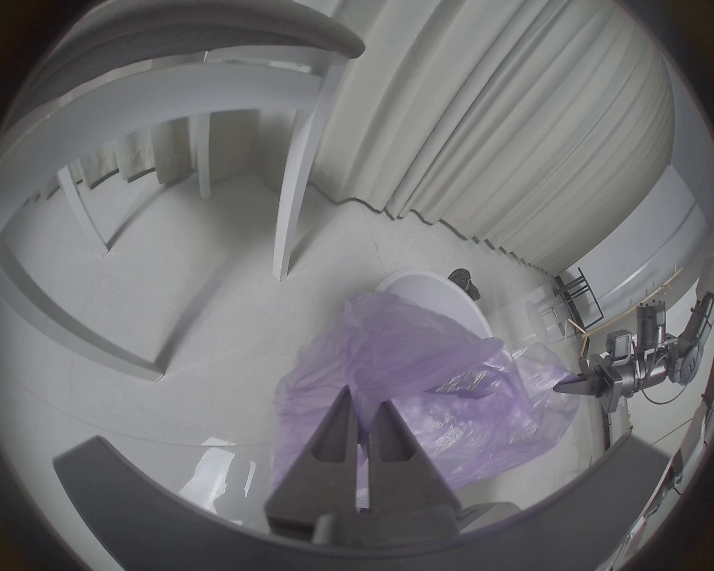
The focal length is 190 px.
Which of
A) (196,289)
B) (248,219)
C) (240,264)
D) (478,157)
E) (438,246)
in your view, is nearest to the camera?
(196,289)

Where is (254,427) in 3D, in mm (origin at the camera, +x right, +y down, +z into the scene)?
(-179, 246, 263)

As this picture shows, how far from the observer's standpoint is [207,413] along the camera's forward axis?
241 mm

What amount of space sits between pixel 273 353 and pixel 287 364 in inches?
1.33

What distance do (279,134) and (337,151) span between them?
184 mm

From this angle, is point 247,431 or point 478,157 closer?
point 247,431

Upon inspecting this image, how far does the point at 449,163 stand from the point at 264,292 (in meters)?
0.796

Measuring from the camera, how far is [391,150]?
1.796ft

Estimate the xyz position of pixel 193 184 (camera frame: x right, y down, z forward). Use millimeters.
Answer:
(-526, -328, 459)

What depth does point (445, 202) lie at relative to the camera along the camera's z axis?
782mm

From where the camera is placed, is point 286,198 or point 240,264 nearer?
point 286,198

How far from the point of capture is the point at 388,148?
0.546 metres

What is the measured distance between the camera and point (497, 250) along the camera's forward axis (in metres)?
1.206

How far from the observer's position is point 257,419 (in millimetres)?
273

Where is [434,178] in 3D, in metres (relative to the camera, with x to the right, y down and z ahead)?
(0.323, -0.449, 0.706)

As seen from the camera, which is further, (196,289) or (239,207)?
(239,207)

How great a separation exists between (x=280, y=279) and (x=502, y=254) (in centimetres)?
150.4

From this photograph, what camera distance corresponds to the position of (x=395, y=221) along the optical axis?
0.794 meters

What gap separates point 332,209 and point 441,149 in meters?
0.440

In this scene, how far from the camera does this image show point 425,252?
76.4 centimetres

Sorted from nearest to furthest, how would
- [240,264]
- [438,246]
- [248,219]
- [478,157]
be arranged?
[240,264] → [248,219] → [478,157] → [438,246]

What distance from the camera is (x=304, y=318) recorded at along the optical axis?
0.407m

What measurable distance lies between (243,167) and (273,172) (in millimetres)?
136
